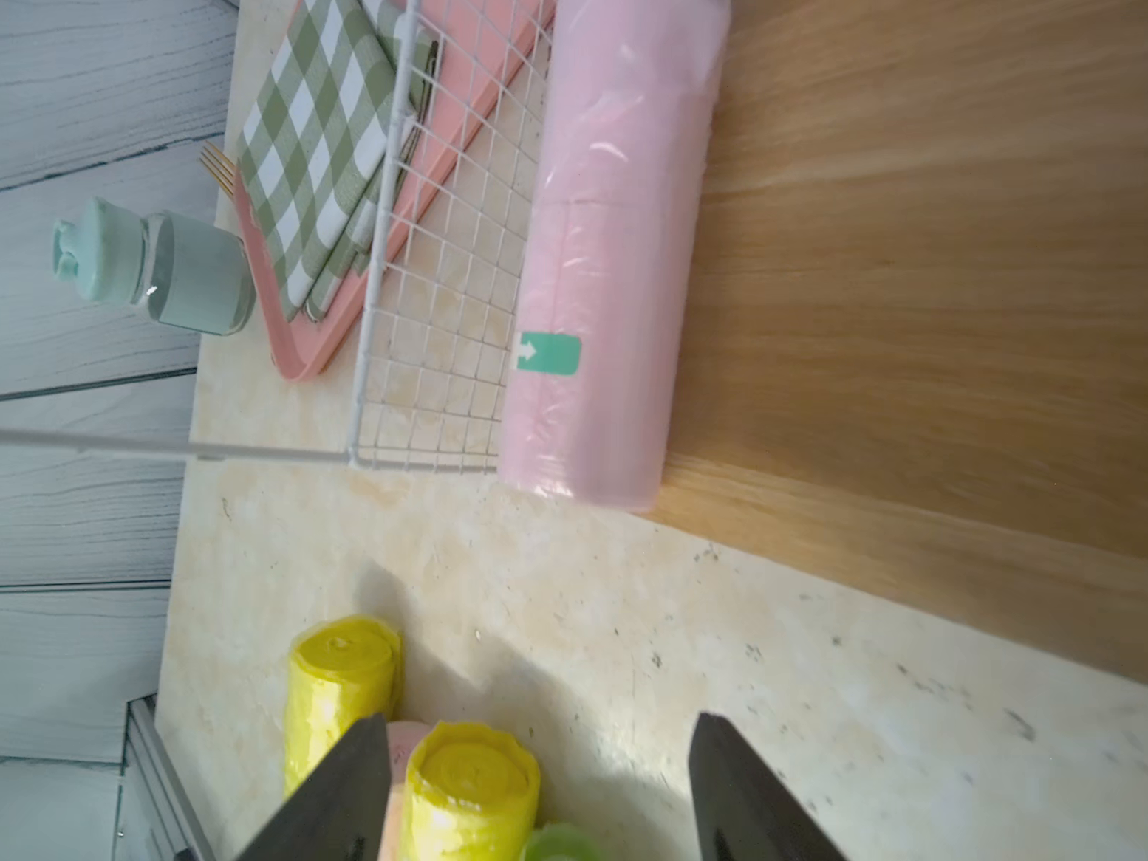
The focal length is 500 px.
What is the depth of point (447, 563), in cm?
24.7
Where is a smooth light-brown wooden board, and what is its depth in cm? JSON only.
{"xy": [968, 419], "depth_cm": 11.7}
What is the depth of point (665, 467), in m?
0.163
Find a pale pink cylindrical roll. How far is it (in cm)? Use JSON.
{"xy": [638, 32], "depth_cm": 12.0}
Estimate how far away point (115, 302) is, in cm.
34.6
